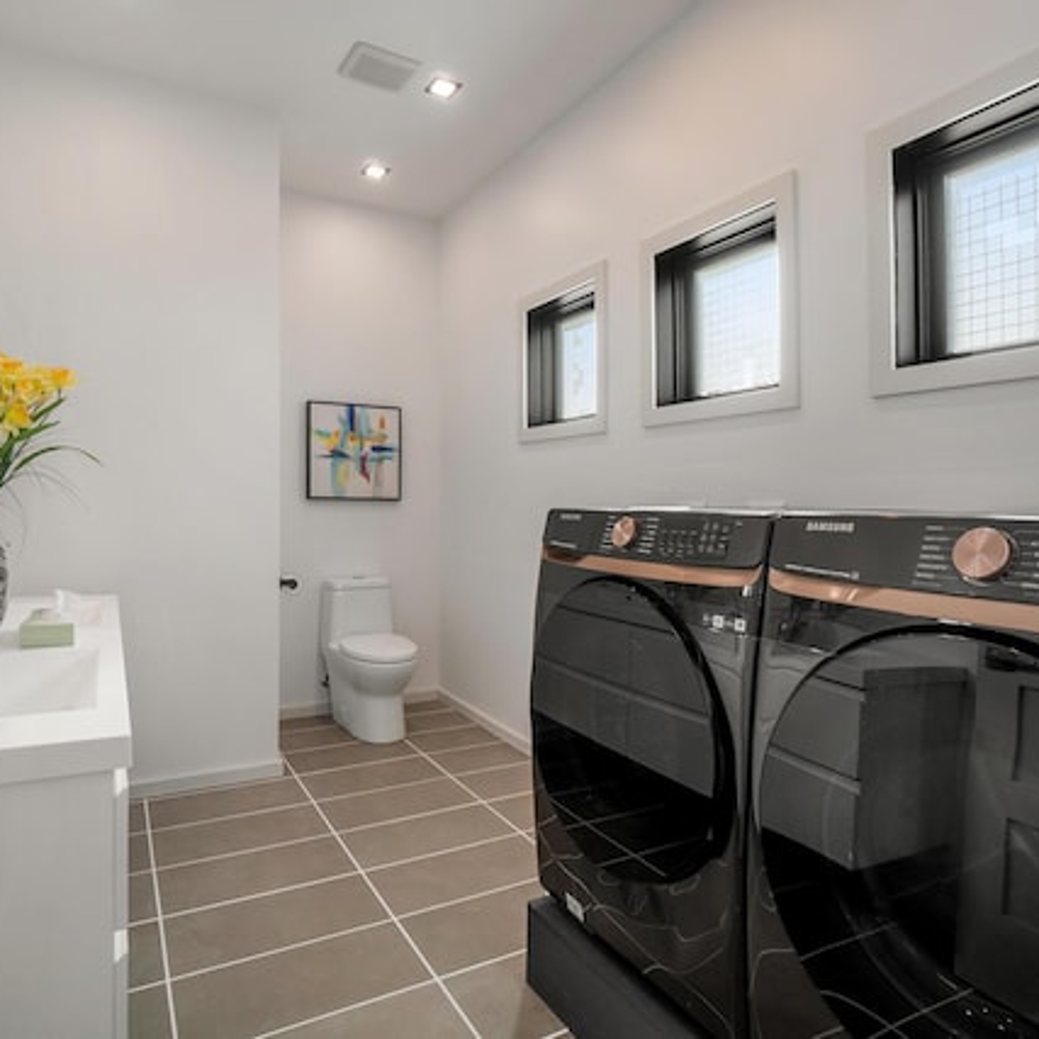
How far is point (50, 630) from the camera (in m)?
1.806
